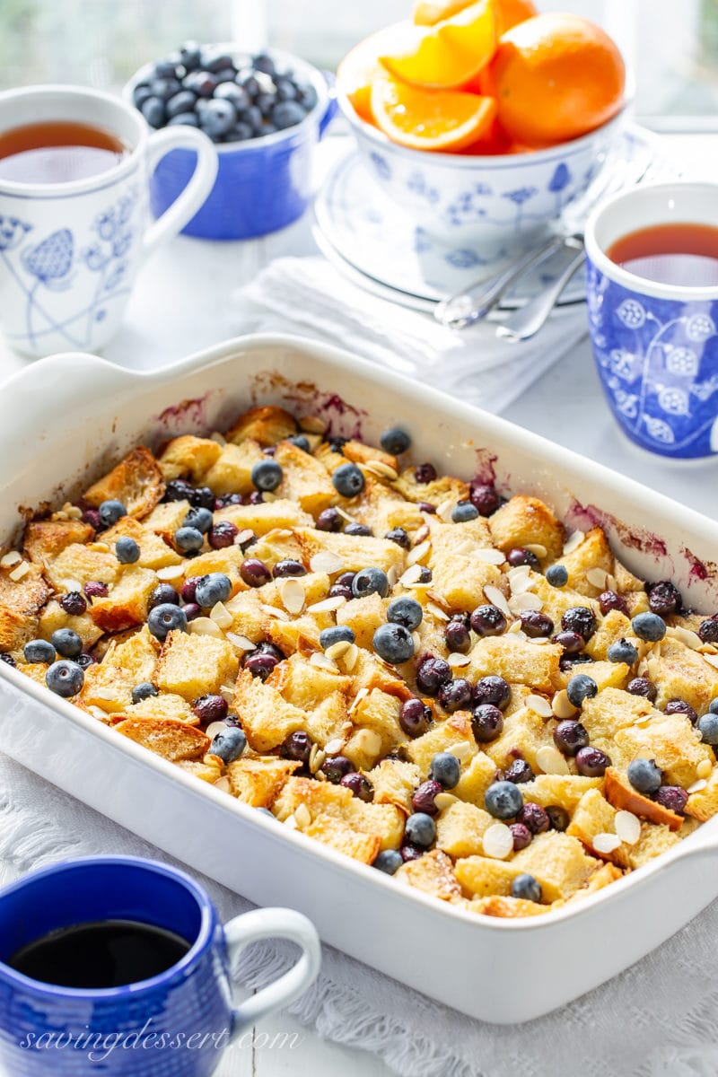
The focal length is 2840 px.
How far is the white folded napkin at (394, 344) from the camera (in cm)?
133.1
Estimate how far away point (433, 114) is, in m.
1.316
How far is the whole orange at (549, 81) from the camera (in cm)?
130.2
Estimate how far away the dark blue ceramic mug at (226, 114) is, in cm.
140.3
